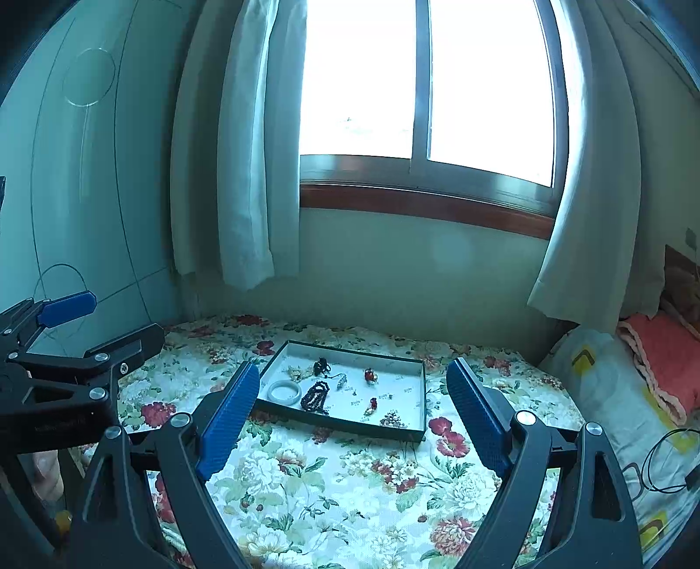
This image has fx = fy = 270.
Input: So how far away from us is the surface at [271, 371] in this picture? Roughly is fine. Say it as you would aloud.
Output: Fifty-six centimetres.
Input: closer one? the surface at [200, 455] / the surface at [215, 369]
Output: The surface at [200, 455].
Input: For the log: distance between the surface at [259, 254] and the surface at [215, 369]? Roughly is fine. Say it as you would aloud.
Output: Thirty-one centimetres.
Input: How far do you reckon the surface at [533, 311] is from the surface at [271, 371]? Roughly is fine. Say it as you would aloud.
Output: Eighty-two centimetres.
Input: Is the surface at [481, 164] at a shallower depth than the surface at [466, 494]?
Output: No.
Input: When you look at this picture and think about how far things are from the camera, which would you say is nearer, the surface at [259, 254] or the surface at [533, 311]?
Output: The surface at [259, 254].
